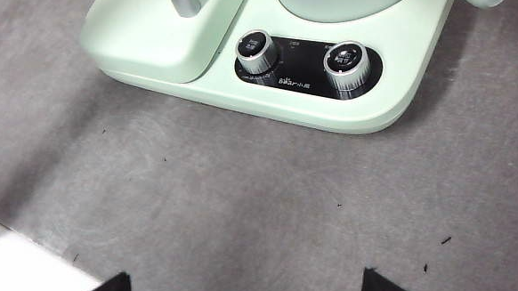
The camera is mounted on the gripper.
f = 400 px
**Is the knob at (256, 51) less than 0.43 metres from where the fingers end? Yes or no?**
Yes.

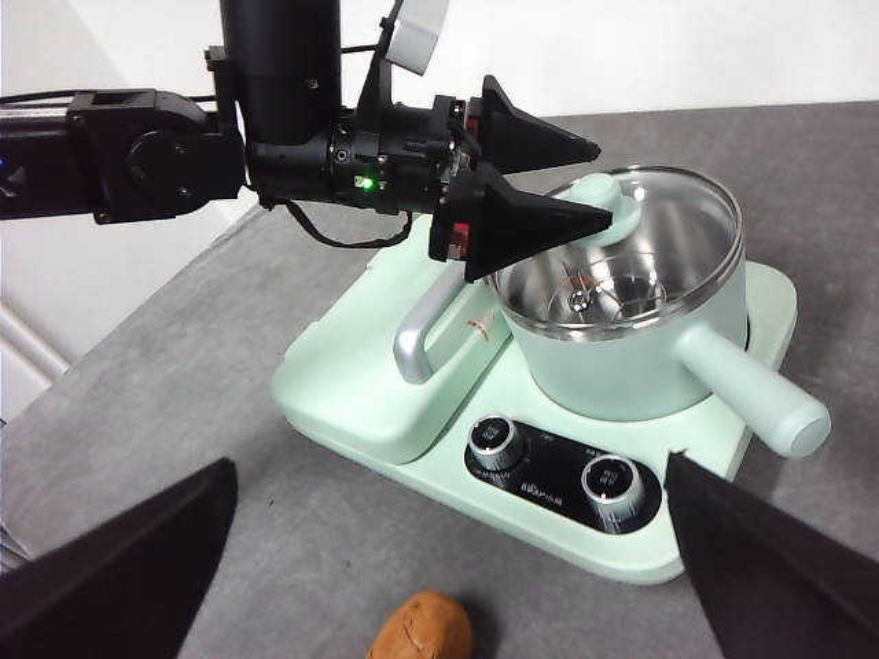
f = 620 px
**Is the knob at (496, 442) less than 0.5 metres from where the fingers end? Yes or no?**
Yes.

